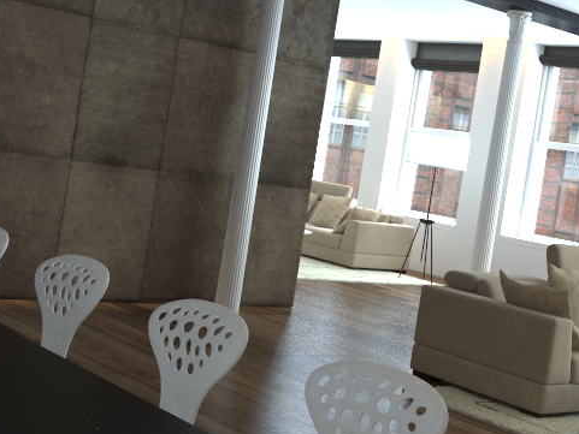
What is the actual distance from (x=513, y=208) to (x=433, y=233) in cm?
113

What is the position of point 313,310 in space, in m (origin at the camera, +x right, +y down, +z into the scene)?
(0.20, 0.78, 8.98)

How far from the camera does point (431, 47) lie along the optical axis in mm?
14228

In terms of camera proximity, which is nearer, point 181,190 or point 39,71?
point 39,71

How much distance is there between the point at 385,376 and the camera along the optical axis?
8.22 feet

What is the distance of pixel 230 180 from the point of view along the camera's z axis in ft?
27.3

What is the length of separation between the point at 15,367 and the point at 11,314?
178 inches

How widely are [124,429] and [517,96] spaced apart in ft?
37.2

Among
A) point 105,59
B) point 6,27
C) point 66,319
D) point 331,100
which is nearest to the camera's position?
point 66,319

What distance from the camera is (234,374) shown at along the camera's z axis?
6.06m

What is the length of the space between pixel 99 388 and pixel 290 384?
3.82 m

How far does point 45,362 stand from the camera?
96.7 inches

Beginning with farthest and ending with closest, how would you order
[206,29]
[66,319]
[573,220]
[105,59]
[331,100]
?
1. [331,100]
2. [573,220]
3. [206,29]
4. [105,59]
5. [66,319]

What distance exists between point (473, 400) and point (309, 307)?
118 inches

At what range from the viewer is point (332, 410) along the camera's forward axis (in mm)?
5603

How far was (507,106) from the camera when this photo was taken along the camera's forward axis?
32.7ft

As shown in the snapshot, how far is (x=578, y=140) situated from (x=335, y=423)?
1064 cm

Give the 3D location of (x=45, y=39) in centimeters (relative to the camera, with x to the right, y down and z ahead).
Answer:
(-165, -120, 710)

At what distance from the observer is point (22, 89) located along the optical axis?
7050 mm

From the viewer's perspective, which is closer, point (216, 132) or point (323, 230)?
point (216, 132)

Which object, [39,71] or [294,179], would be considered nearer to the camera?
[39,71]

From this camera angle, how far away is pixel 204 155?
26.7 ft

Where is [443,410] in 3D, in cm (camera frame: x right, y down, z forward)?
(33, 42, 236)
